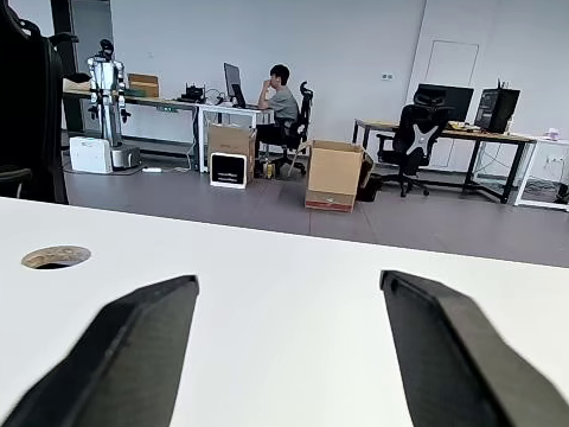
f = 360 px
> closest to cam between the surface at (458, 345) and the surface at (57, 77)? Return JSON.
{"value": "surface at (458, 345)"}
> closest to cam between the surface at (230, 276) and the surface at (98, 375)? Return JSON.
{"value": "surface at (98, 375)"}
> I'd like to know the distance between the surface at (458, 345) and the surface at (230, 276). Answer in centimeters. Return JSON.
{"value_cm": 31.9}
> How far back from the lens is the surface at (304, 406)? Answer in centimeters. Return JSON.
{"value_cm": 21.9}
